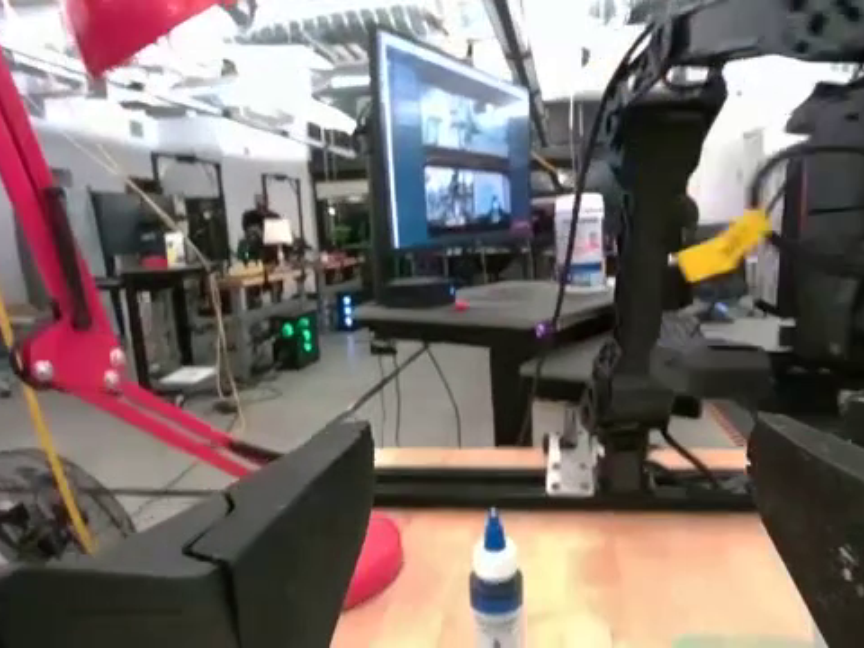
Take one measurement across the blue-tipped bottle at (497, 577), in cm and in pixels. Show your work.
Actual span: about 3.4 cm
Edges: (470, 577), (522, 577)
Span in the image = 522 - 470 = 52 px
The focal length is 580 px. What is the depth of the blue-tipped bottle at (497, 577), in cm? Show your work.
Distance from the camera = focal length * actual span / span in the image = 580 * 3.4 / 52 = 37.9 cm
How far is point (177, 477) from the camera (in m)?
3.004
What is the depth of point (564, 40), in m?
4.227
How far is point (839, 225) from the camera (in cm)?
24.7
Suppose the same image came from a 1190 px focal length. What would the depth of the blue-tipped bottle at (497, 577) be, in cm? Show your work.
Distance from the camera = focal length * actual span / span in the image = 1190 * 3.4 / 52 = 77.8 cm
